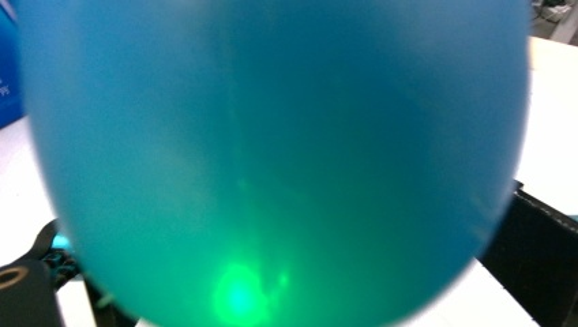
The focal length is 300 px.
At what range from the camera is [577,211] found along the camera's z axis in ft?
0.539

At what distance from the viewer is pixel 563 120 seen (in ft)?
0.674

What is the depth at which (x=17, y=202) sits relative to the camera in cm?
22.8

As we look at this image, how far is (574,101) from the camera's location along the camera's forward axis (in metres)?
0.214

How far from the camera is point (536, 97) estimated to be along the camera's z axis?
8.74 inches

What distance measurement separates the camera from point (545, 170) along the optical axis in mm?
183

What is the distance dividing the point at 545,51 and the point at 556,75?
36 millimetres

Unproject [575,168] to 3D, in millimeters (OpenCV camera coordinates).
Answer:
(177, 3, 181)

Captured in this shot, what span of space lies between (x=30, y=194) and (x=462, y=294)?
0.305 m

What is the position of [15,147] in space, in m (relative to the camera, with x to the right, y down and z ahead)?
(-0.250, -0.014, 0.270)

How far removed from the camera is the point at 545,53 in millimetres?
253

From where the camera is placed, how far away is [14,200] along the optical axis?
229mm

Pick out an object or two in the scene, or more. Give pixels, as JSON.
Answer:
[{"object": "bottle", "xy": [273, 157]}]
